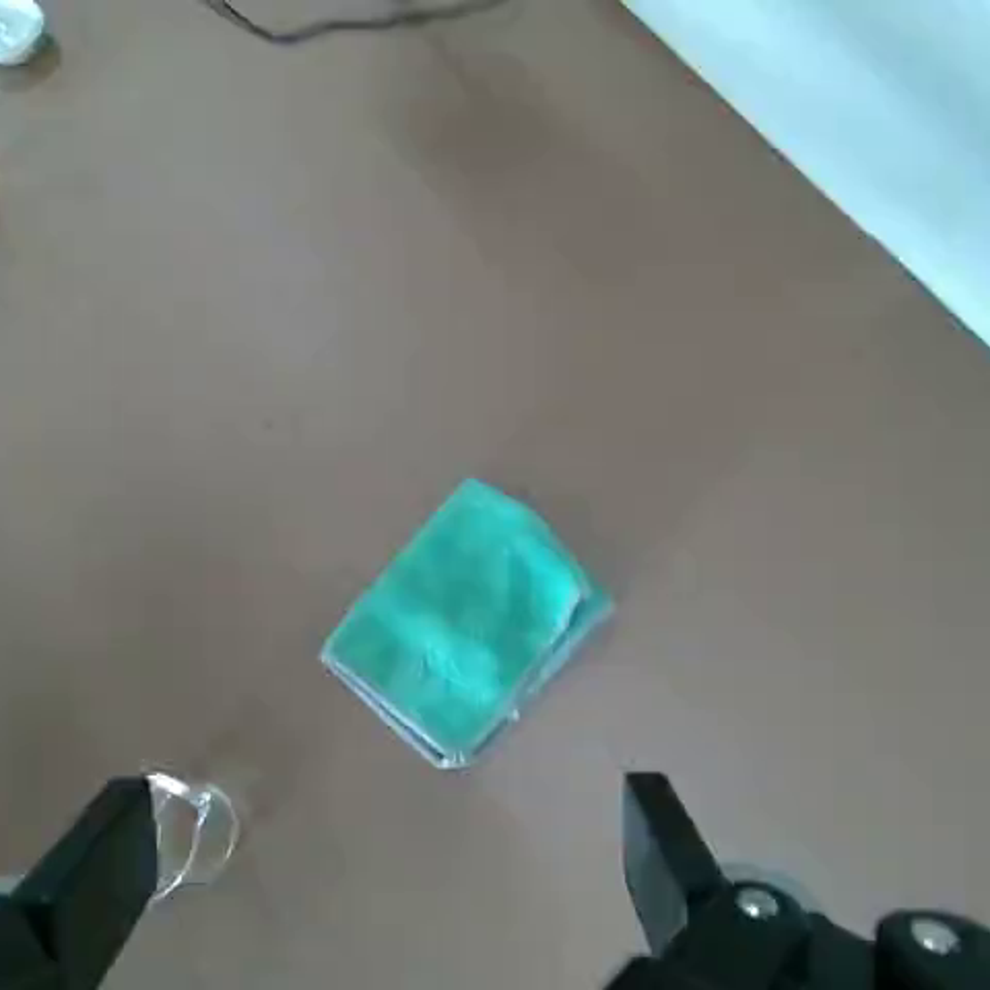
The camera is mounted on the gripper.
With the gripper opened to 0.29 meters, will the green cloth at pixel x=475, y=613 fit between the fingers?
Yep

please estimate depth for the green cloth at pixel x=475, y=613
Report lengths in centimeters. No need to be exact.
Approx. 47 centimeters

